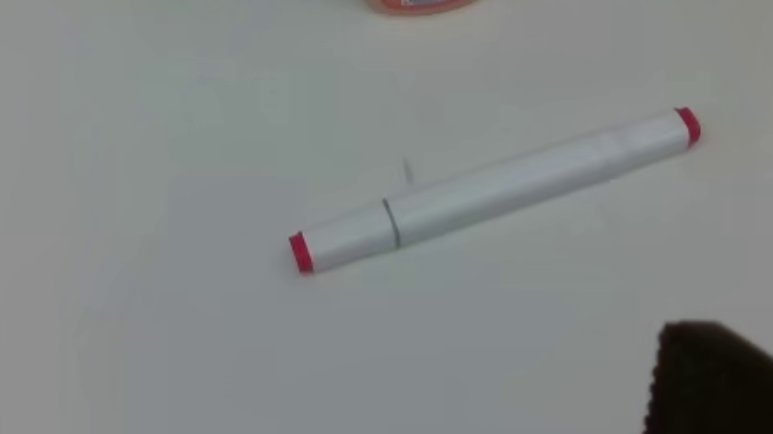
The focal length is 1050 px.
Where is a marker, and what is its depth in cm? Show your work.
Pixel: (422, 213)
Edges: (295, 253), (699, 127)
Size in pixels = √((699 - 295)² + (253 - 127)²) = 423 px
Physical size ≈ 15.5 cm
Depth = focal length · physical size / size in pixels = 1050 · 15.5 / 423 = 38.5 cm
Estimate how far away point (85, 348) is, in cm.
37.5
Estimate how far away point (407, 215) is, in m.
0.38
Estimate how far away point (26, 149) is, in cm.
42.6
